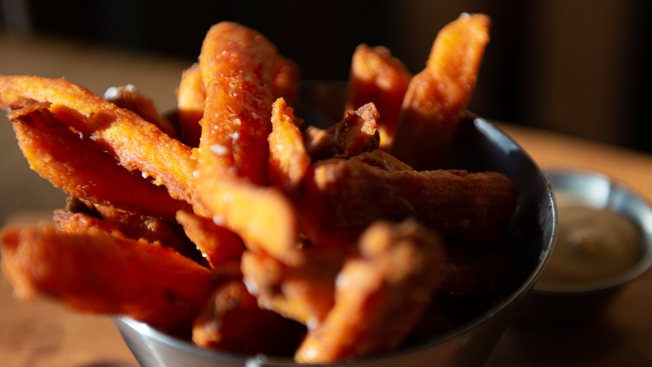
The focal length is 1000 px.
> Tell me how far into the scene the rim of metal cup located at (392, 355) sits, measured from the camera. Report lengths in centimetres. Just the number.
17.5
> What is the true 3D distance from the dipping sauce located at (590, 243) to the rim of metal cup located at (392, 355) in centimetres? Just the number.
12.2
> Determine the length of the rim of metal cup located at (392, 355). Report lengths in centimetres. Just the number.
7.8
